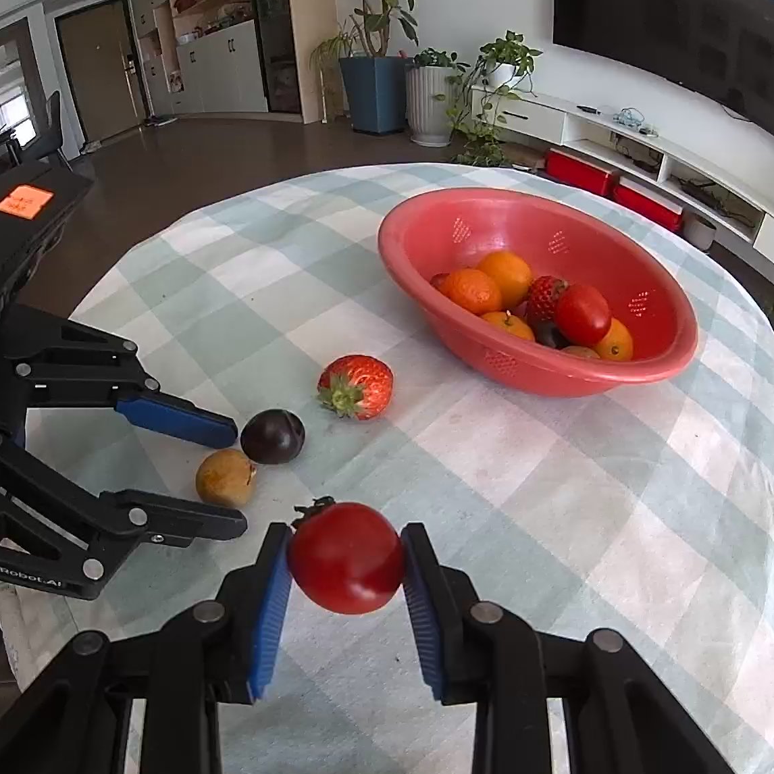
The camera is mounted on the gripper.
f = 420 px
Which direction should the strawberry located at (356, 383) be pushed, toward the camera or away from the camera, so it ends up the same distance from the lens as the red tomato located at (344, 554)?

toward the camera

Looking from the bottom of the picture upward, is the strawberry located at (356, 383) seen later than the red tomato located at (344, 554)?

yes

